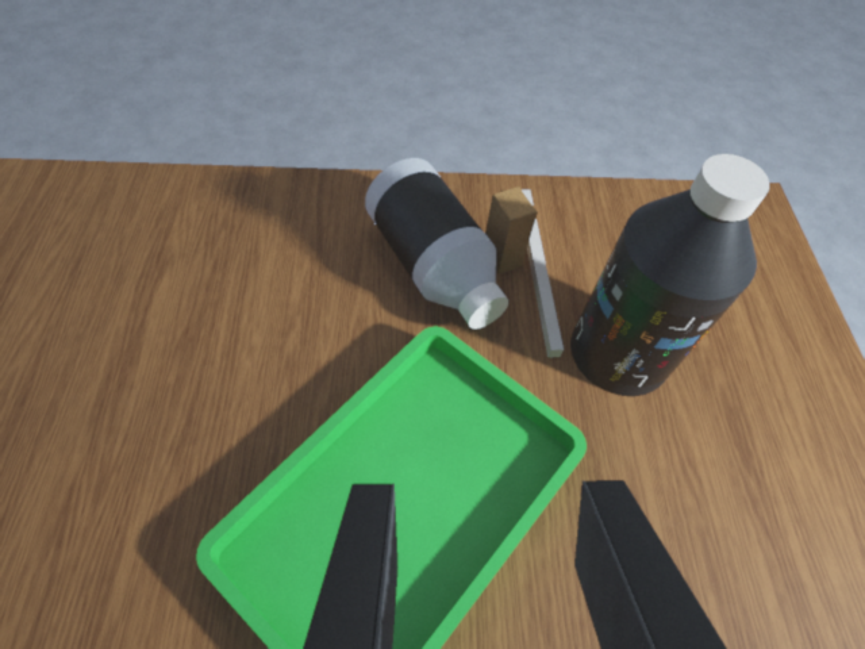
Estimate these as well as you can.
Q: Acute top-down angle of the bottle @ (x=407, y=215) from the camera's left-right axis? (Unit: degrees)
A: 61 degrees
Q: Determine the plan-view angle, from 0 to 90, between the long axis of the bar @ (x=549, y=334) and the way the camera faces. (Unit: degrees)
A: 8 degrees
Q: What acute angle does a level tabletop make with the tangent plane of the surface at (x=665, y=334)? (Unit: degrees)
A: 90 degrees
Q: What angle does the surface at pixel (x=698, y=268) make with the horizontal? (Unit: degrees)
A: 56 degrees
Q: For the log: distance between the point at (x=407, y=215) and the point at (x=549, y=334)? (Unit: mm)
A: 125 mm
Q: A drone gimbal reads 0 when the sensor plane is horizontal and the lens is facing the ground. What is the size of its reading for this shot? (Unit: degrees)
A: 33 degrees
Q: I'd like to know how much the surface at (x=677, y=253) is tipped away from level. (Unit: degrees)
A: 56 degrees
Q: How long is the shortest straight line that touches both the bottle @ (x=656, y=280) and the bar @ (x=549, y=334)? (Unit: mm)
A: 9 mm
